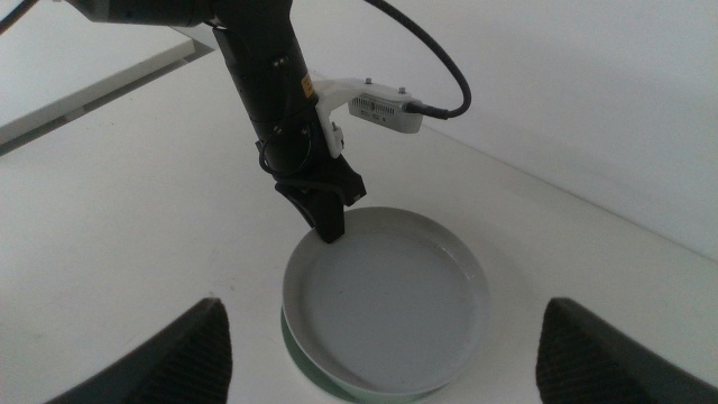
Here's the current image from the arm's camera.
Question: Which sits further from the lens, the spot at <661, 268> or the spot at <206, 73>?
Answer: spot at <206, 73>

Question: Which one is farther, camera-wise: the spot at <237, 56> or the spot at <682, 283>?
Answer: spot at <682, 283>

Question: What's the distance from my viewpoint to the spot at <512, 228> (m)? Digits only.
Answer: 0.591

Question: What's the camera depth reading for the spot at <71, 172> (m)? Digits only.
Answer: 0.632

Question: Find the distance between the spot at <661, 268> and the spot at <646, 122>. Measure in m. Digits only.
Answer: 0.163

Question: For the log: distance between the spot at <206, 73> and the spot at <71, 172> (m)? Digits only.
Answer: 0.256

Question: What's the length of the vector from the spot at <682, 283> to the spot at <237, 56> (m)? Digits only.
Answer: 0.515

